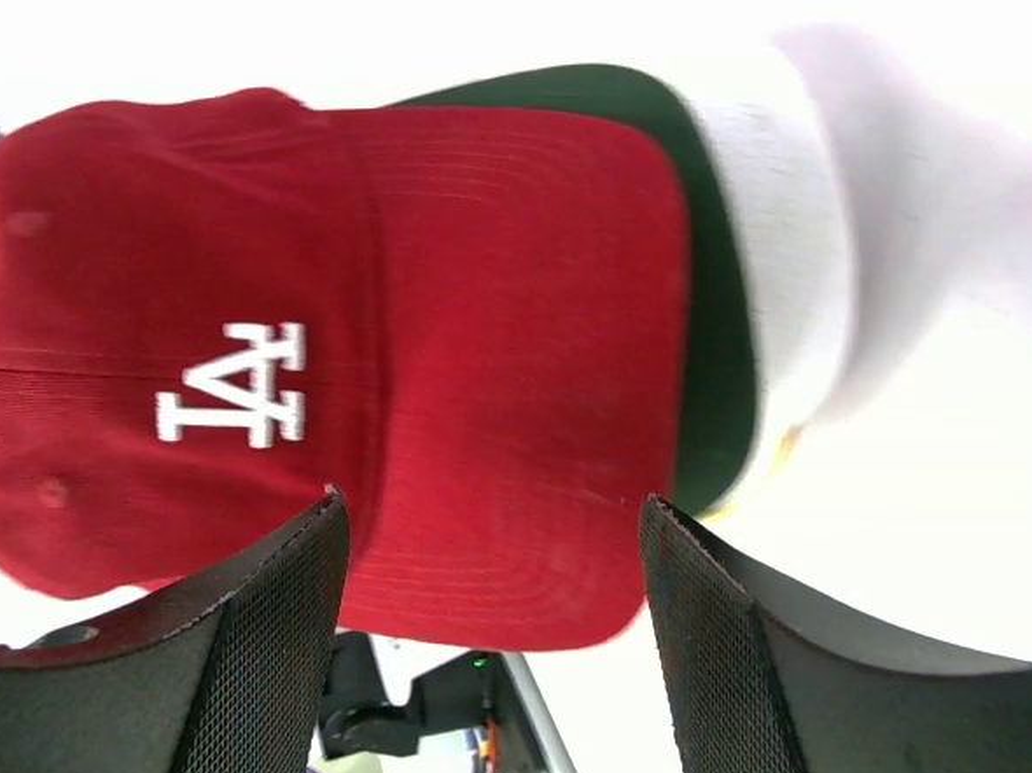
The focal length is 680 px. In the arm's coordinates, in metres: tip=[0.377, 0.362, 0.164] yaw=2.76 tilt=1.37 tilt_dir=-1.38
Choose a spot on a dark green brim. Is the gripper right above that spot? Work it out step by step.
Dark green brim: pixel (718, 389)
Spot straight below the gripper: (968, 491)
Gap right in the image ≈ -0.006 m
Gap up in the image ≈ 0.028 m
Image right, in the arm's axes = (cos(yaw), sin(yaw)) = (cos(2.76), sin(2.76)) = (-0.928, 0.372)
Image up, in the arm's axes = (-sin(yaw), cos(yaw)) = (-0.372, -0.928)
Move = gap right · image right + gap up · image up = -0.006 · (-0.928, 0.372) + 0.028 · (-0.372, -0.928) = (-0.005, -0.028) m
Target = tip + move = (0.377, 0.362) + (-0.005, -0.028) = (0.372, 0.334) m
Length of the move = √((-0.005)² + (-0.028)²) = 0.028 m
Lined up (within 0.02 m)? 0.028 ≥ 0.02, so no
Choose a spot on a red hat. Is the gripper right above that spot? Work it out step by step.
Red hat: pixel (224, 306)
Spot straight below the gripper: (968, 491)
Gap right in the image ≈ -0.046 m
Gap up in the image ≈ 0.050 m
Image right, in the arm's axes = (cos(yaw), sin(yaw)) = (cos(2.76), sin(2.76)) = (-0.928, 0.372)
Image up, in the arm's axes = (-sin(yaw), cos(yaw)) = (-0.372, -0.928)
Move = gap right · image right + gap up · image up = -0.046 · (-0.928, 0.372) + 0.050 · (-0.372, -0.928) = (0.024, -0.064) m
Target = tip + move = (0.377, 0.362) + (0.024, -0.064) = (0.401, 0.298) m
Length of the move = √(0.024² + (-0.064)²) = 0.068 m
Lined up (within 0.02 m)? 0.068 ≥ 0.02, so no
